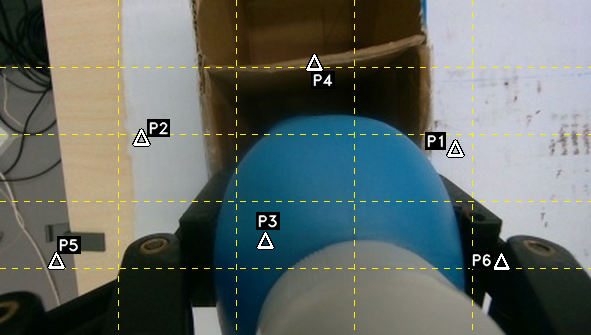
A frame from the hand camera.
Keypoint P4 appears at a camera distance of 12.9 cm.
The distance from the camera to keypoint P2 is 30.9 cm.
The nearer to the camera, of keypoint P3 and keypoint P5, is keypoint P3.
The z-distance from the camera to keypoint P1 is 29.6 cm.
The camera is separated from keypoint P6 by 7.2 cm.
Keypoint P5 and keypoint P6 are 131.3 cm apart.
